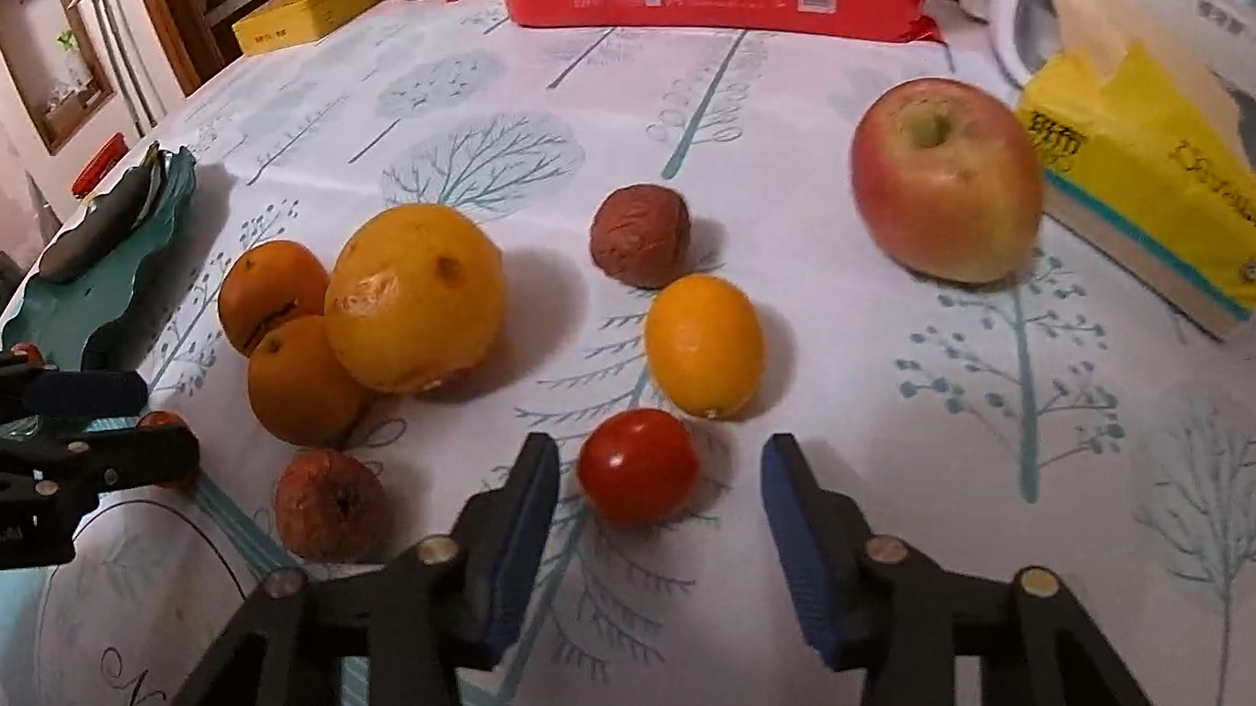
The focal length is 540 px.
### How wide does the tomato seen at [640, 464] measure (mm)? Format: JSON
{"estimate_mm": 27}

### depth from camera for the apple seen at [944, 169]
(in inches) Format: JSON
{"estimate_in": 5.1}

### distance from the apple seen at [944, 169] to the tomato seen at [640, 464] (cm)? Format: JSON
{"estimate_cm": 11.1}

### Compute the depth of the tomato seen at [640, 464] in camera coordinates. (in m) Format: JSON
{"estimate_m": 0.112}

